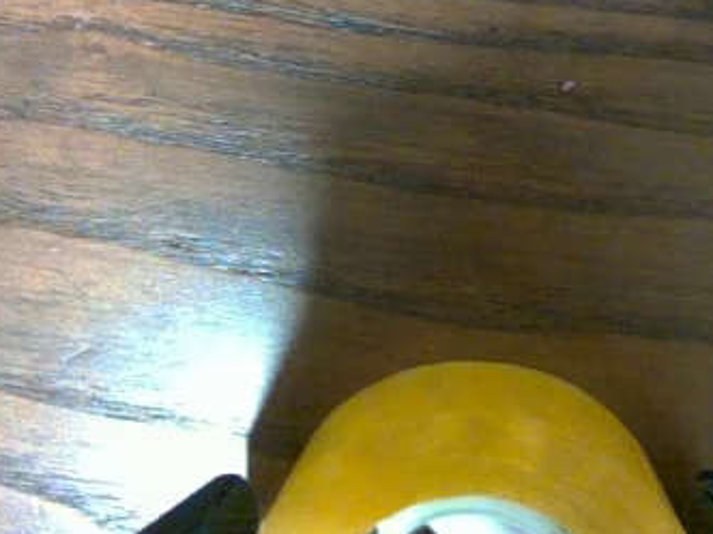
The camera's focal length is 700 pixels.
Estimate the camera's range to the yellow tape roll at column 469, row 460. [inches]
around 3.0 inches

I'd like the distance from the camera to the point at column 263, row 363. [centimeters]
around 9.9 centimeters

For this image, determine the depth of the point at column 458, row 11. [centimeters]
around 8.6 centimeters

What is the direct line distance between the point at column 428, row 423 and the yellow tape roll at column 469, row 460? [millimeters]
around 6 millimeters

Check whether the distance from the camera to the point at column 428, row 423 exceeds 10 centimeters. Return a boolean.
false

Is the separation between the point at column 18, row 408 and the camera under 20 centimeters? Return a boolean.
true

